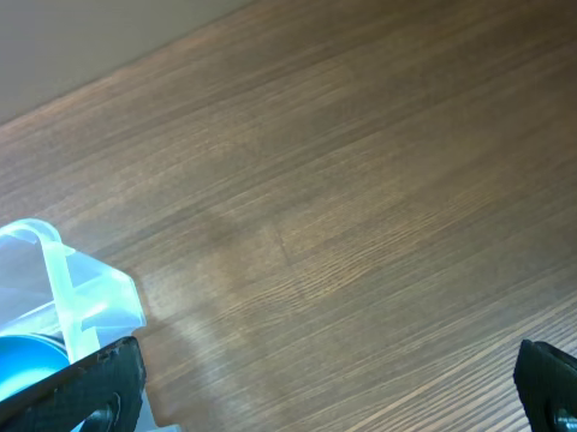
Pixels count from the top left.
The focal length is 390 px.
**Question:** Along the line the hand is pointing, how far ahead of the fingertips does the blue bowl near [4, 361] lie (cm)?
**Answer:** 18.8 cm

**Question:** need to line the fingers up with the blue bowl, which way, left or right?
**Answer:** Left

**Question:** Looking at the wrist camera feed, what's the up/down separation between the blue bowl and the gripper's pointing line (cm)?
**Answer:** Down by 19.5 cm

